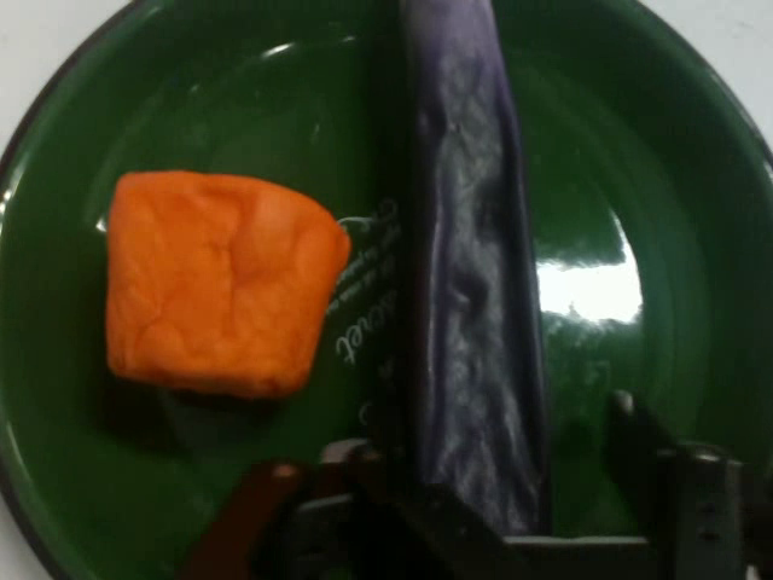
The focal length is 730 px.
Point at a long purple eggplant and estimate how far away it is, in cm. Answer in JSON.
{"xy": [470, 277], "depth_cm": 17.7}
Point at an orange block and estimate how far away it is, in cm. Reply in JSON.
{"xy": [218, 284], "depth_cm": 17.3}
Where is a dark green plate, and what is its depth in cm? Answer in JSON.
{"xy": [652, 145], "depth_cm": 22.6}
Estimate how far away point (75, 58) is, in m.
0.203
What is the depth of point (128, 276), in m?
0.171
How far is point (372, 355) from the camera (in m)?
0.217
